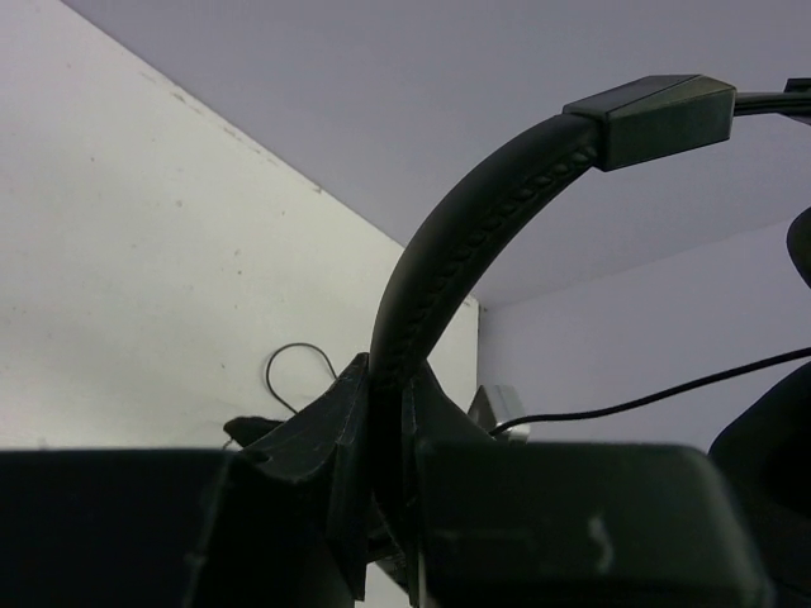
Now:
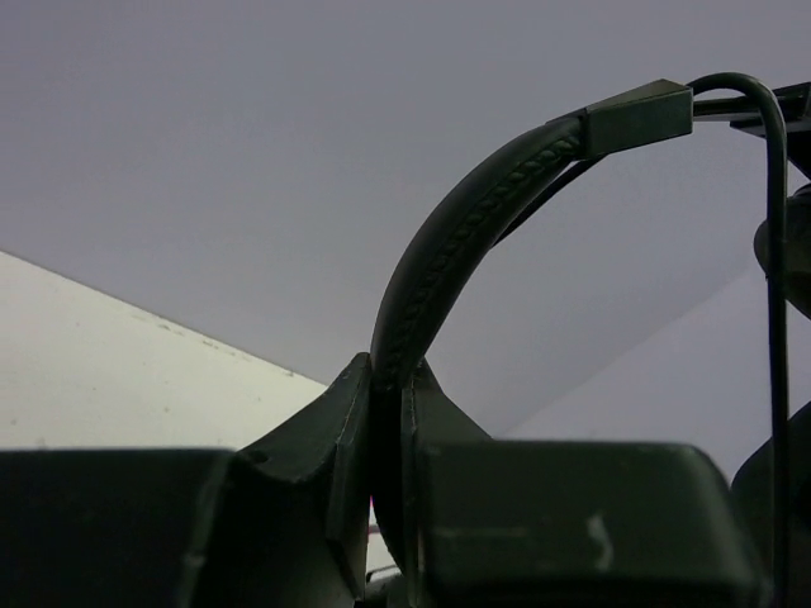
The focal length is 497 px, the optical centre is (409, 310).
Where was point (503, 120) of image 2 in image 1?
out of view
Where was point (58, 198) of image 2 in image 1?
out of view
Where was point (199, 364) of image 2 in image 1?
[219, 156]
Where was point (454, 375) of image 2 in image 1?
hidden
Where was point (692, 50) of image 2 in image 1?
out of view
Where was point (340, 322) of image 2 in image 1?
[394, 141]
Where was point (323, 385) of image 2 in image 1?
[352, 212]
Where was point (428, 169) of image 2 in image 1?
out of view
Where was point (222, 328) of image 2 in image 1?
[250, 117]
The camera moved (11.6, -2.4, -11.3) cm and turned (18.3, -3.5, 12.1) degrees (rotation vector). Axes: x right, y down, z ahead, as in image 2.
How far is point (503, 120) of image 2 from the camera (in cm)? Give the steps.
In image 1: out of view, so can't triangulate
Estimated depth ≈ 63.0 cm
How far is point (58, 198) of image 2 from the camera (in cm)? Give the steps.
In image 1: out of view, so can't triangulate
Estimated depth ≈ 66.0 cm
